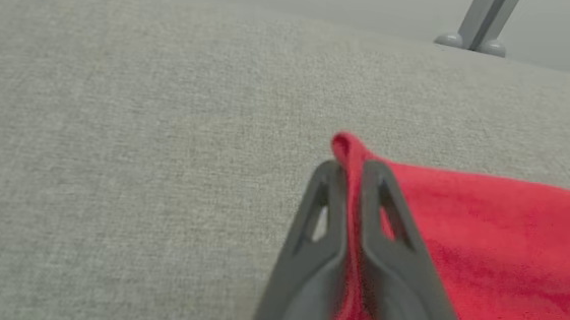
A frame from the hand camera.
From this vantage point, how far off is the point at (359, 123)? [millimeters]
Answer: 244
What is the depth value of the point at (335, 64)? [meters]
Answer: 0.287
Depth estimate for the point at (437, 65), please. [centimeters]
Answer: 31.5
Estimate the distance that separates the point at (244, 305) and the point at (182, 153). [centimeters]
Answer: 7.1
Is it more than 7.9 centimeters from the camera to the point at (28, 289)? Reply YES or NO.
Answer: YES.
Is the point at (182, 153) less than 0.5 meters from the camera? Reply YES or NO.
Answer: YES.
